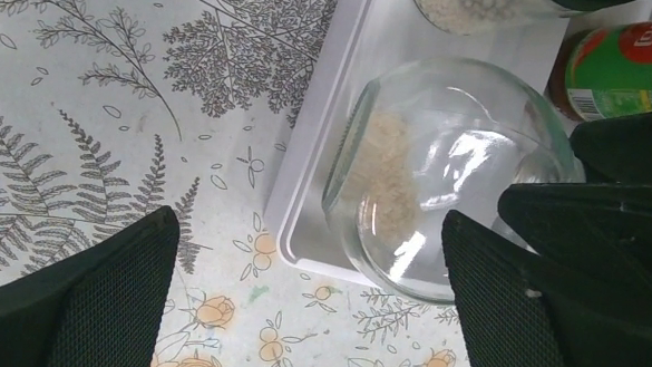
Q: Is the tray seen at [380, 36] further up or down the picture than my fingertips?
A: The tray seen at [380, 36] is further up in the picture.
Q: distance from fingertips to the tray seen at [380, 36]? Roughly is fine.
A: Estimated at 13 cm.
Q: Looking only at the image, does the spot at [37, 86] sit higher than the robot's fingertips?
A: Yes.
